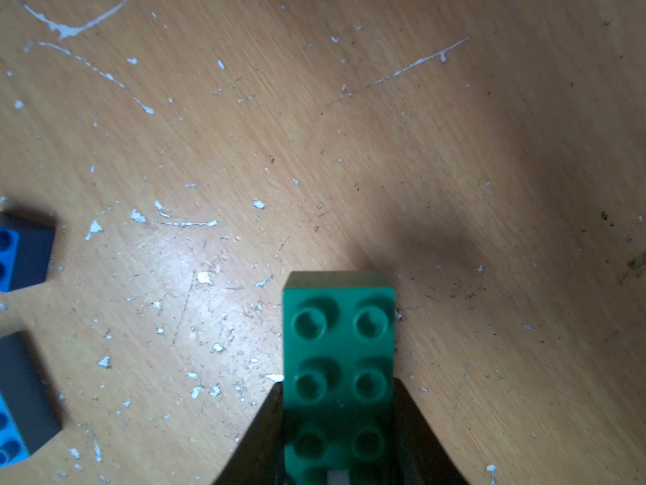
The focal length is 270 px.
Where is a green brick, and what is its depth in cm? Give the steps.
Pixel: (337, 305)
Endpoints: (285, 378), (392, 378)
Size in the image = 392 − 285 = 107 px
Actual size ≈ 3.1 cm
Distance from the camera = focal length × actual size / size in the image = 270 × 3.1 / 107 = 7.8 cm
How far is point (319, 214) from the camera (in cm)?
15.8
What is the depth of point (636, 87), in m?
0.154
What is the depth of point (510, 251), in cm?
16.2
